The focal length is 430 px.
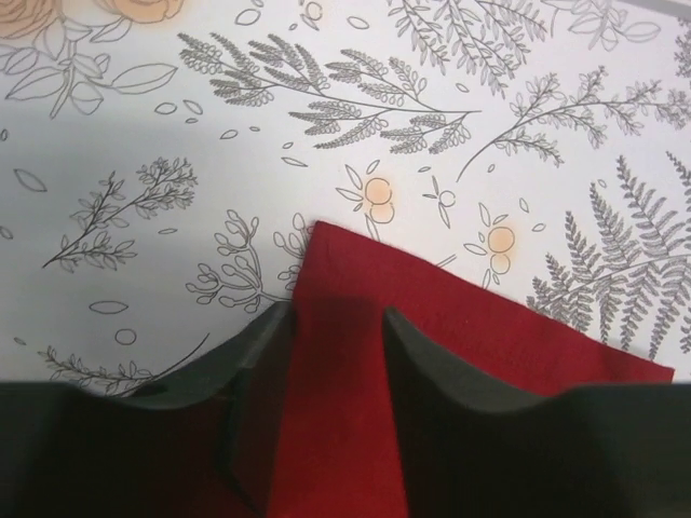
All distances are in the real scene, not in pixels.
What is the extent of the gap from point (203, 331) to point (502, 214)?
12.6 cm

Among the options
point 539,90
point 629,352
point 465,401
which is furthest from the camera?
point 629,352

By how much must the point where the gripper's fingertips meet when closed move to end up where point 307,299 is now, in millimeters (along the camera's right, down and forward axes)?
(-9, -5, 4)

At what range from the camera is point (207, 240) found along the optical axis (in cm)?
14.5

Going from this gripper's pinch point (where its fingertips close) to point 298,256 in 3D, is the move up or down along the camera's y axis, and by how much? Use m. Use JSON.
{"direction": "up", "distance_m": 0.020}

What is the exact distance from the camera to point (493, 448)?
0.05 meters

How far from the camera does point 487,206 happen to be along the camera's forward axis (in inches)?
6.77

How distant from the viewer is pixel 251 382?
0.275ft

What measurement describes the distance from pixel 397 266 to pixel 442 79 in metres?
0.07

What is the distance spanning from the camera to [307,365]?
15.3 cm

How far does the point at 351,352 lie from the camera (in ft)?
0.51

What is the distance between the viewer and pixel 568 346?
185 millimetres

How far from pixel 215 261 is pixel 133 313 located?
0.104 ft

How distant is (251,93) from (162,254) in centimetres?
6.2

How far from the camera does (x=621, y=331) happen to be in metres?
0.20

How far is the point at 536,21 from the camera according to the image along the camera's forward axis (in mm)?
171

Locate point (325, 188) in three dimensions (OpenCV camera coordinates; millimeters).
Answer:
(-4, -27, 154)

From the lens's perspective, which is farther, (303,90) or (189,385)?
(303,90)

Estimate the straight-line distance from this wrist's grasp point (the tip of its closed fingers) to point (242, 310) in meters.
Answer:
0.03

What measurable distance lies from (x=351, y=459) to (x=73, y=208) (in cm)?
12.9

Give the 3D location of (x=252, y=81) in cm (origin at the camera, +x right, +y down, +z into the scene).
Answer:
(-2.9, -6.2, 14.4)

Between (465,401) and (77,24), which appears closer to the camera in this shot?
(465,401)

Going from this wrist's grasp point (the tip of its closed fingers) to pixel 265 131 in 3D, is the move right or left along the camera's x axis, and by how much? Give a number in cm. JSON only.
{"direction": "left", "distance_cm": 2.4}

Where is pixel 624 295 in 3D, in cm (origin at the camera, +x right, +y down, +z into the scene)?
(13.4, 1.5, 19.5)

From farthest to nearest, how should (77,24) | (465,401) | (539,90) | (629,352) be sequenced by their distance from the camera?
(629,352), (539,90), (77,24), (465,401)

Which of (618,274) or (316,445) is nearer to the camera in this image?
(316,445)

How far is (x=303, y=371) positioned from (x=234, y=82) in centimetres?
10.3
